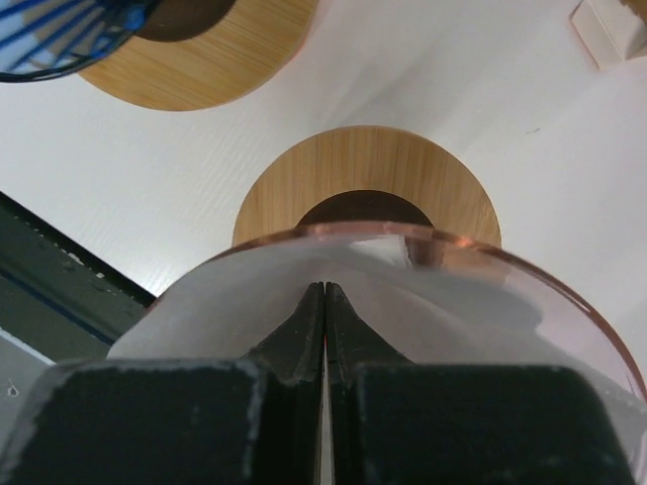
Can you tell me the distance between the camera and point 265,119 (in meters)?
0.297

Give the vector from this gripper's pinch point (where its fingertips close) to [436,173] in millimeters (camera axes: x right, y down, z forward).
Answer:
(46, -47, 14)

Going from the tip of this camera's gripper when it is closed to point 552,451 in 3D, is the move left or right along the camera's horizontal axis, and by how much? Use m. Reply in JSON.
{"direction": "right", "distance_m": 0.018}

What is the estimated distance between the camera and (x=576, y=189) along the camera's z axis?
30.3cm

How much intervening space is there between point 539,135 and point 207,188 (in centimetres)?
25.8

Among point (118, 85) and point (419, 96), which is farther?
point (419, 96)

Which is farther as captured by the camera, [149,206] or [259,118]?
[149,206]

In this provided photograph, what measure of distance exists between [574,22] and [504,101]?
0.061 meters

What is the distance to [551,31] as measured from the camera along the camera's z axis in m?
0.263

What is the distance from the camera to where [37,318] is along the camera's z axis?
0.373 m

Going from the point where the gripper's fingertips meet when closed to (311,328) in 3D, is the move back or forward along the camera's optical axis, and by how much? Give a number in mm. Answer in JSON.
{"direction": "back", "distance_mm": 53}

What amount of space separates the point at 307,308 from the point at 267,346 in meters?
0.027

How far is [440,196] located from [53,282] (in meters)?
0.358

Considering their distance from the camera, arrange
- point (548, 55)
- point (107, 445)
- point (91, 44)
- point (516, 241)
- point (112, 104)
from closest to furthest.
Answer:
point (107, 445) < point (91, 44) < point (548, 55) < point (112, 104) < point (516, 241)

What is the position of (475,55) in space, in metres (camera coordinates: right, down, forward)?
(0.102, -0.132, 0.272)

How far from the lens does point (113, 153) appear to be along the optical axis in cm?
31.3

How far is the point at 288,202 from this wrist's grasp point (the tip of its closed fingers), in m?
0.045

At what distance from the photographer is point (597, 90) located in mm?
275

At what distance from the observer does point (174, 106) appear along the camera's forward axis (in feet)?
0.528

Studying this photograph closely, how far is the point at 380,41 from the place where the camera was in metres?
0.272

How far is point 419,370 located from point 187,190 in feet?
1.044

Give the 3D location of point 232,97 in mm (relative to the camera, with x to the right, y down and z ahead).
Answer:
(-39, -59, 158)

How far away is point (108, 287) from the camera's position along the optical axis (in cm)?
35.7

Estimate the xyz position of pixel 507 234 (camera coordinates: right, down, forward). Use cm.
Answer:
(14.6, -0.8, 32.1)

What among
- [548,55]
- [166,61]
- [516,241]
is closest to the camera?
[166,61]

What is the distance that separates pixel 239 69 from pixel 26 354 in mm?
399

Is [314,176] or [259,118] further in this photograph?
[259,118]
